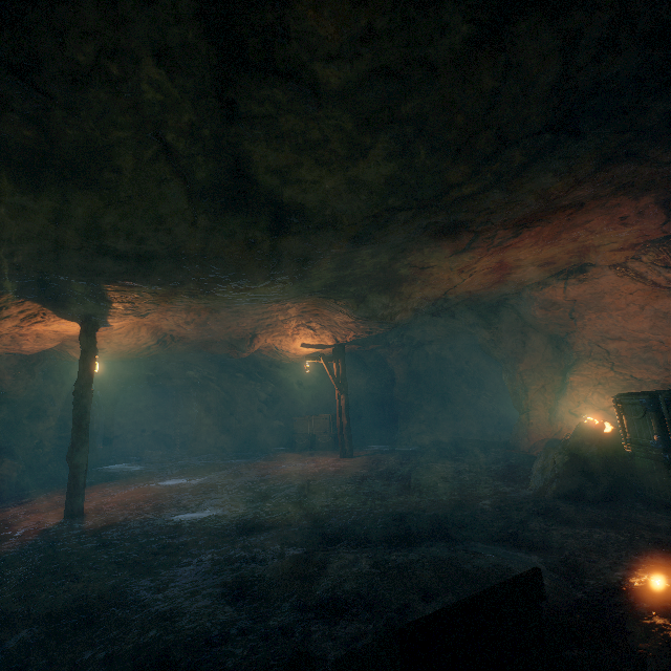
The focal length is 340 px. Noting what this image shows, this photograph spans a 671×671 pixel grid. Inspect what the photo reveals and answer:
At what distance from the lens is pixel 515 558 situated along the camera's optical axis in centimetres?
426

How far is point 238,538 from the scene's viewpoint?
5590 millimetres

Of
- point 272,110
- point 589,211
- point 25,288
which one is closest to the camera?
point 272,110

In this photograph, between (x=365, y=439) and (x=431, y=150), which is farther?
(x=365, y=439)

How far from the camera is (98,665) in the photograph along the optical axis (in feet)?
9.38

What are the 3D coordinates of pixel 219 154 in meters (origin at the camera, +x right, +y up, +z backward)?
(-1.35, 2.11, -3.91)

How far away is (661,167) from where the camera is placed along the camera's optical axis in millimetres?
4871

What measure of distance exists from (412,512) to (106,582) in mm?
4671

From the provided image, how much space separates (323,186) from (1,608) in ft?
20.6

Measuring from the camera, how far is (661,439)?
5344 mm

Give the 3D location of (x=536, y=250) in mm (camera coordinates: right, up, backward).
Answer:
(4364, 1857, -7293)

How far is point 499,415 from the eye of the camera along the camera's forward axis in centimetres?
1964

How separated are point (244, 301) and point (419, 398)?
1103cm

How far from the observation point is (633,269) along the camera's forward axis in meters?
7.87

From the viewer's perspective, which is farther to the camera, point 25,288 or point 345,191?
point 25,288

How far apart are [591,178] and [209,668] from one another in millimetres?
6922

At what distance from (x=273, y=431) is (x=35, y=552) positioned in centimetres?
1536

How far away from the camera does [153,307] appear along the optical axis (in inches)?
349

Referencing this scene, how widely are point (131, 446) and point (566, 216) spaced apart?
29.1 meters

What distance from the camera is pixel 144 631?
313 cm

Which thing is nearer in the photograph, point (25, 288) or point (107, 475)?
point (25, 288)

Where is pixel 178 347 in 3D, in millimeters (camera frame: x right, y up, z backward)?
(-6493, -499, -13898)

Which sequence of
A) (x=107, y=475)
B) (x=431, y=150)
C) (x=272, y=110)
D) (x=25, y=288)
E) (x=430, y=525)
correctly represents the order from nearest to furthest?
(x=272, y=110), (x=431, y=150), (x=430, y=525), (x=25, y=288), (x=107, y=475)
